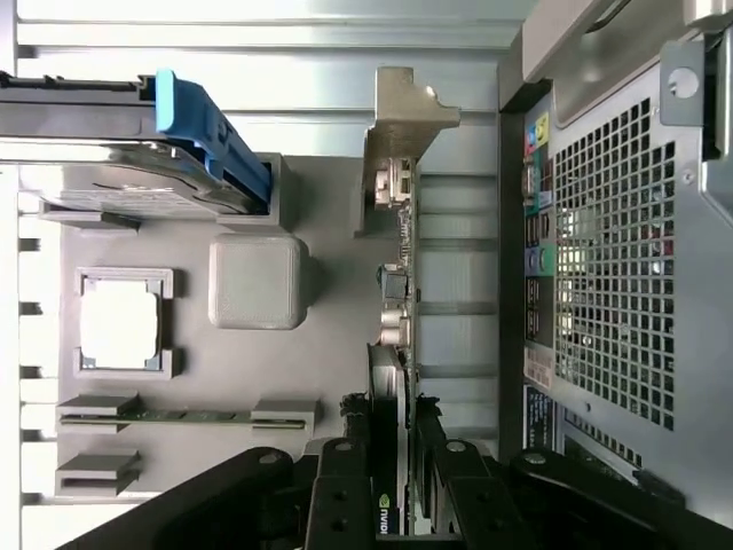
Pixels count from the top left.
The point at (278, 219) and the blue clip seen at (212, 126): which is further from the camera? The point at (278, 219) lies farther out.
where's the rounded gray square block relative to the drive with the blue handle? It's just below the drive in the image, on the gray board.
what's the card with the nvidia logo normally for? Rendering graphics and GPU computing
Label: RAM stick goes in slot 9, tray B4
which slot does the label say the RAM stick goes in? Slot 9
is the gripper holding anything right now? Yes, it's gripping a graphics card with an nvidia logo.
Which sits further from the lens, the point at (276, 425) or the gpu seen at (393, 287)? I think the point at (276, 425).
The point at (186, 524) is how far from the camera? 7.9 cm.
